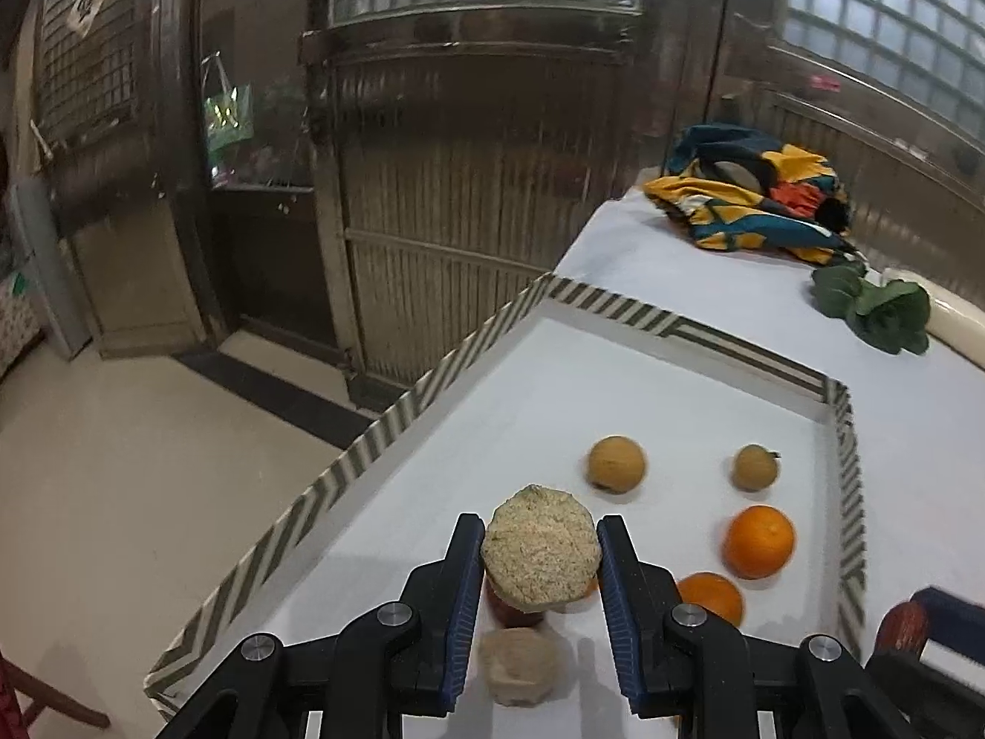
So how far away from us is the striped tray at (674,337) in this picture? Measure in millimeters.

294 mm.

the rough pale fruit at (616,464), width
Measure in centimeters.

2.9 cm.

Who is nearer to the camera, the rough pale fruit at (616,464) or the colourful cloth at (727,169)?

The rough pale fruit.

